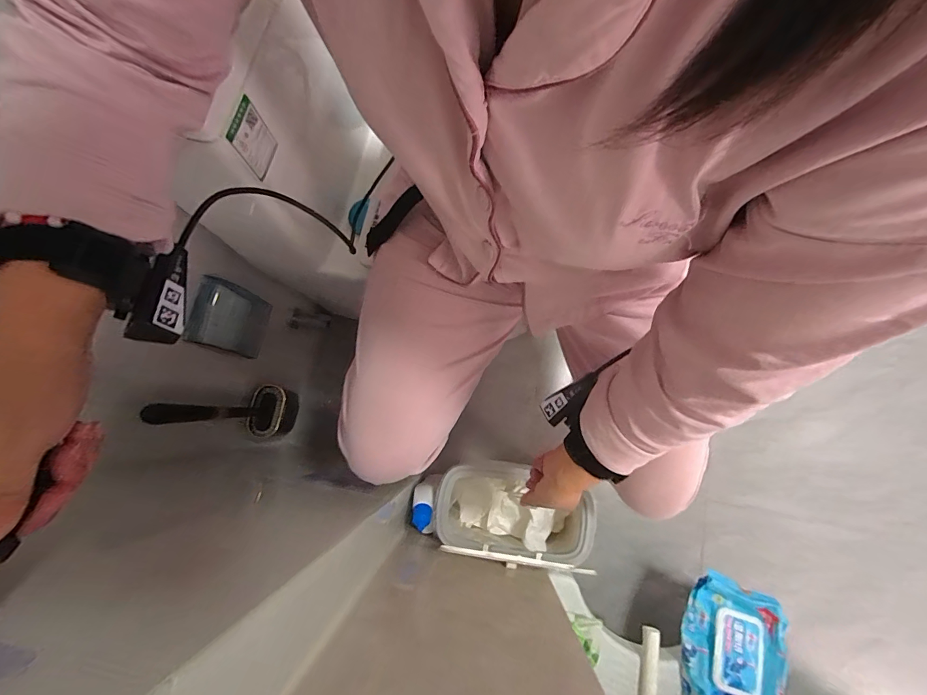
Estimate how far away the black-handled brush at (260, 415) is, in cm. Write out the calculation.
Opposite edges: (139, 412), (298, 411)
True span across the view: about 24.7 cm
Span in pixels = sqrt((298 - 139)^2 + (412 - 411)^2) = 159 px
Focal length: about 400 px
Depth = focal length * true span / span in pixels = 400 * 24.7 / 159 = 62.1 cm
